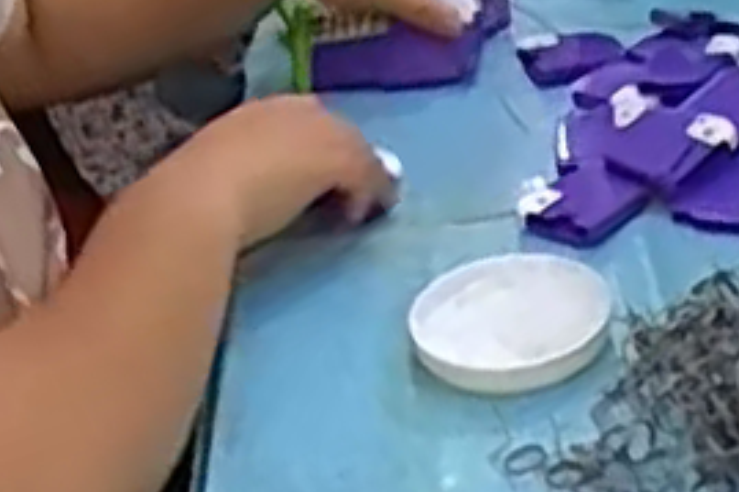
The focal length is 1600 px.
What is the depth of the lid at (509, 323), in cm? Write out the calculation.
Opposite edges: (406, 323), (610, 323)
True span ≈ 9.3 cm
Span in the image = 610 − 406 = 204 px
Distance = focal length × true span ÷ span in the image = 1600 × 9.3 ÷ 204 = 72.9 cm
